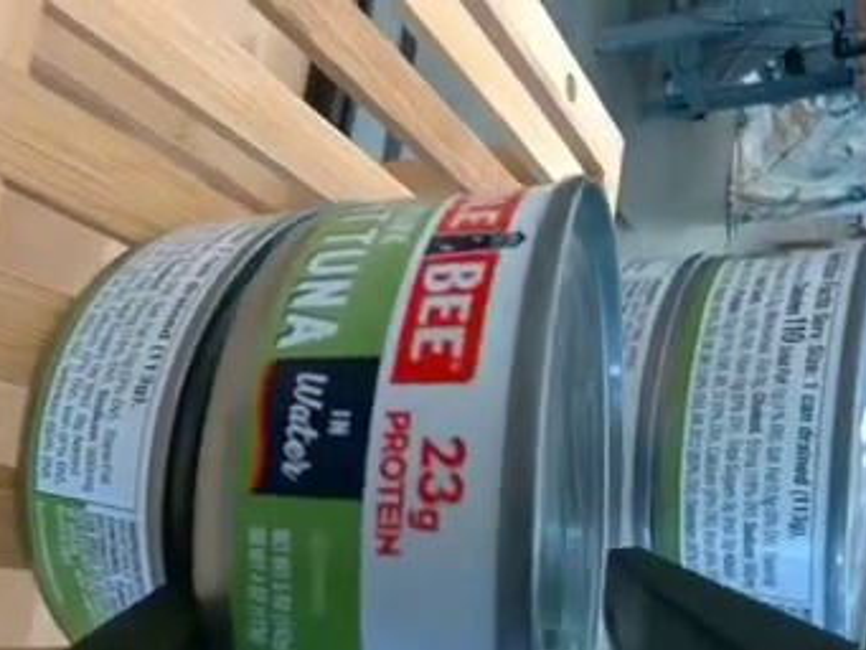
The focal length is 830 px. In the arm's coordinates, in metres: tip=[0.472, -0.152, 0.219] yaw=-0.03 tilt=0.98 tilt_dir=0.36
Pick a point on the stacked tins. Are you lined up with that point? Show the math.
Stacked tins: at (364, 509)
Going straight down, the gripper lands at: (107, 549)
Gap right in the image ≈ -0.024 m (measured parallel to the ground, though from here the point appears right of the landing spot)
Gap up in the image ≈ 0.013 m
Image right, in the arm's axes = (cos(yaw), sin(yaw)) = (cos(-0.03), sin(-0.03)) = (1.000, -0.030)
Image up, in the arm's axes = (-sin(yaw), cos(yaw)) = (0.030, 1.000)
Move = gap right * image right + gap up * image up = -0.024 * (1.000, -0.030) + 0.013 * (0.030, 1.000) = (-0.024, 0.014) m
Goal = tip + move = (0.472, -0.152) + (-0.024, 0.014) = (0.448, -0.138) m
Distance to move = sqrt((-0.024)^2 + 0.014^2) = 0.028 m
Lined up (within 0.02 m)? 0.028 >= 0.02, so no
